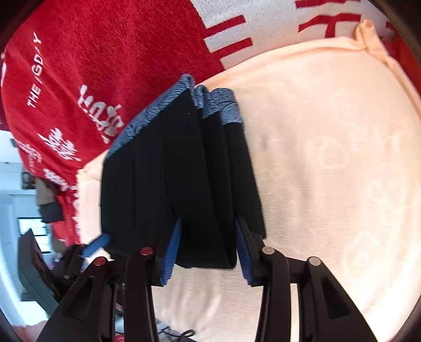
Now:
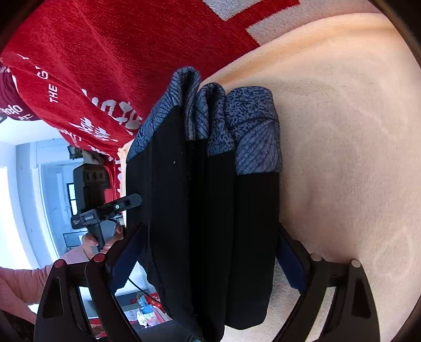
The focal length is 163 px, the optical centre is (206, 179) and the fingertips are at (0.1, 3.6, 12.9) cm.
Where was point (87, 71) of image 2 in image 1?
[97, 69]
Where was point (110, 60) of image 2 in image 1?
[125, 63]
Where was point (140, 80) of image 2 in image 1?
[143, 83]
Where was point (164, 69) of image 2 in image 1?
[161, 79]
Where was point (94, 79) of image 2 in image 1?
[99, 78]
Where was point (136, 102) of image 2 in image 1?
[128, 104]
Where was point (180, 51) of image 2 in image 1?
[177, 68]
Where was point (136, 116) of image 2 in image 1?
[117, 123]
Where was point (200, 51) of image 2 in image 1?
[189, 70]
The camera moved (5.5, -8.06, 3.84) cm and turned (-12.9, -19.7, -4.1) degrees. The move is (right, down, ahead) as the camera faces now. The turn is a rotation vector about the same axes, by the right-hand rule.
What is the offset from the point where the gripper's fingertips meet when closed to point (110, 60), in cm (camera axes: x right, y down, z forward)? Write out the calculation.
In image 1: (125, 63)
Lens distortion: too large to triangulate
Depth ≈ 11.6 cm
Right of the camera ≈ -10.3 cm
Down from the camera ≈ -12.7 cm
From the fingertips = (right, down, depth) - fingertips = (-10.3, -12.7, 11.6) - (0.1, 3.6, 12.9) = (-10.4, -16.3, -1.3) cm
Between the fingers? no
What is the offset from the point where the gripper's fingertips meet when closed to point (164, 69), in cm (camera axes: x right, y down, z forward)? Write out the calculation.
In image 1: (161, 79)
Lens distortion: significant, but it mostly cancels in the depth
Without the rotation = (161, 79) rotated by (12.9, 19.7, 4.1) degrees = (225, 22)
Parallax in x = 225 - 164 = 61 px
Pixels from centre = 225 - 206 = 19 px
Depth = (focal length · move right - pixels from centre · move ahead) / parallax = (163 · 5.5 - 19 · 3.84) / 61 = (896.5 - 72.96) / 61 = 823.54 / 61 = 13.5 cm
Right of the camera ≈ -4.3 cm
Down from the camera ≈ -11.2 cm
From the fingertips = (right, down, depth) - fingertips = (-4.3, -11.2, 13.5) - (0.1, 3.6, 12.9) = (-4.4, -14.8, 0.6) cm
Between the fingers? no
